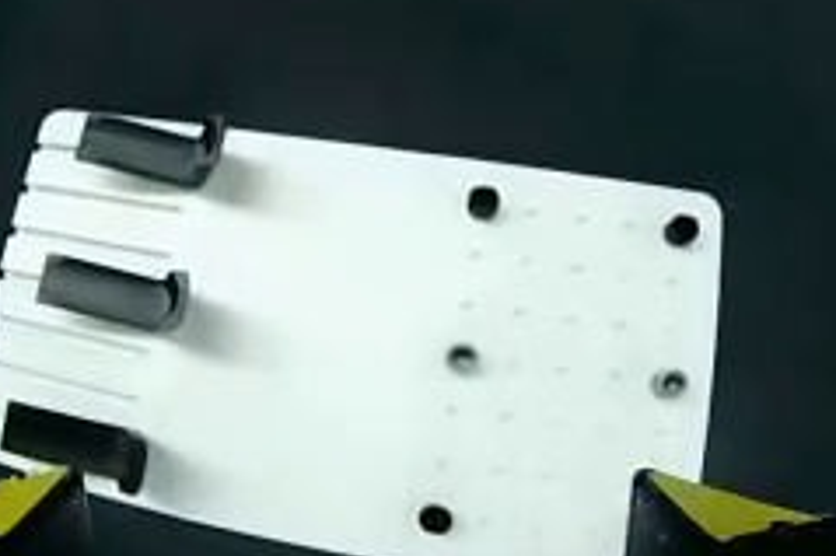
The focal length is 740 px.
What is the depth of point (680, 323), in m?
0.265
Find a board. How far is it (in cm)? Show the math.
Pixel: (351, 382)
Edges: (320, 551), (375, 149)
Size in pixels = sqrt((375 - 320)^2 + (551 - 149)^2) = 406 px
Physical size ≈ 15.9 cm
Depth = focal length * physical size / size in pixels = 740 * 15.9 / 406 = 29.0 cm
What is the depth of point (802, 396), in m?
0.259
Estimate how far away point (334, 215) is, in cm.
29.1
